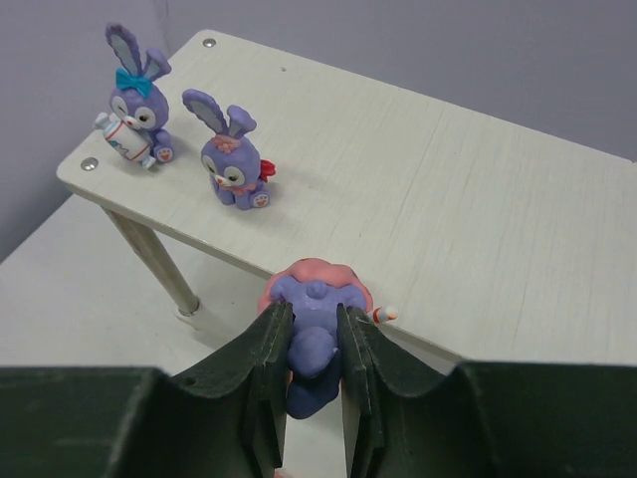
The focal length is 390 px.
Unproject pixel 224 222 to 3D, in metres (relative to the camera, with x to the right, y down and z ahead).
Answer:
(-0.061, -0.010, 0.259)

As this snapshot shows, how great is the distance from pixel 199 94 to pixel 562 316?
0.238 m

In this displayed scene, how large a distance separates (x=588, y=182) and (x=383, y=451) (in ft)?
0.973

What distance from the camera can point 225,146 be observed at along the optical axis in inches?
8.55

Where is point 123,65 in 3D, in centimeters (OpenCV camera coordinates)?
(-11.7, -10.5, 23.6)

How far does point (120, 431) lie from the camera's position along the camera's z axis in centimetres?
3.2

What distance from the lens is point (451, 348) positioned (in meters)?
0.220

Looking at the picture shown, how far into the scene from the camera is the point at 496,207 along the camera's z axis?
269 mm

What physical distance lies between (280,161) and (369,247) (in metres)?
0.093

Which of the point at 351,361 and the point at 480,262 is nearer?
the point at 351,361

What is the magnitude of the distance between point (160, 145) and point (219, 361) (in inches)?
8.99

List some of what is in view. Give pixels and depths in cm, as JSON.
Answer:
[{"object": "purple bunny", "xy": [311, 297], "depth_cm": 14.7}]

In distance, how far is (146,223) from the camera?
0.880ft

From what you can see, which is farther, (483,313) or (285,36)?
(285,36)

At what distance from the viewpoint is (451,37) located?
1.617ft

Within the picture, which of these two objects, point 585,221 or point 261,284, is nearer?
point 585,221

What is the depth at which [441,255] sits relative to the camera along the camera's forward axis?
249 millimetres

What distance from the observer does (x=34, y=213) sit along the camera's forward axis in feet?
2.196
